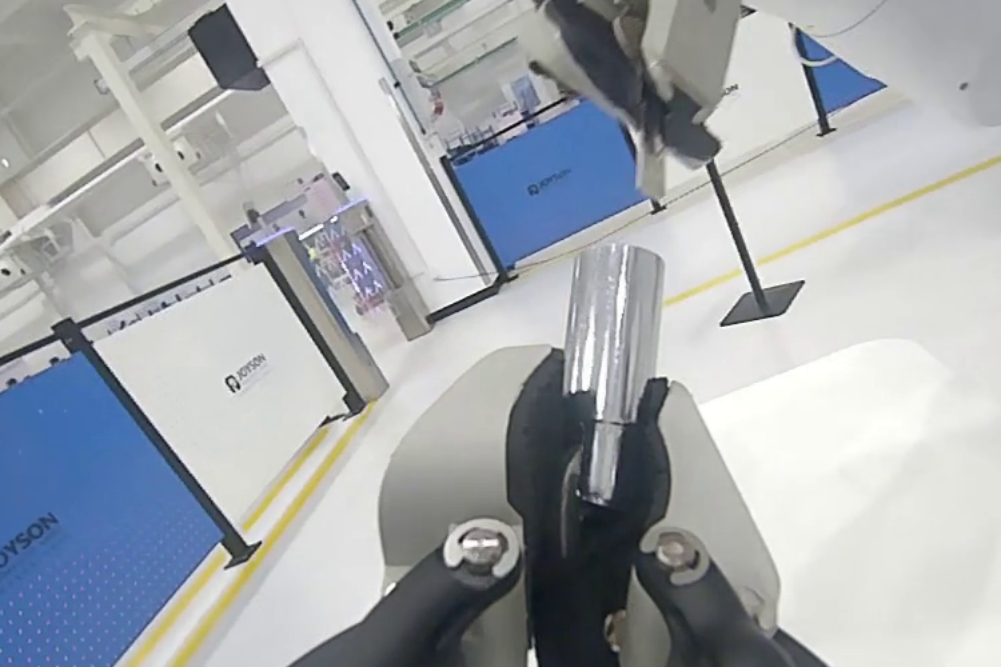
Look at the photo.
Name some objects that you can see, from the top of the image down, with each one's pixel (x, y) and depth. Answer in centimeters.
- black speaker: [218, 38]; 445.9 cm
- blue barrier panel: [840, 86]; 469.6 cm
- white barrier panel: [766, 100]; 478.3 cm
- blue barrier panel: [570, 172]; 510.8 cm
- black stanchion post: [760, 303]; 250.6 cm
- white barrier panel: [227, 374]; 317.5 cm

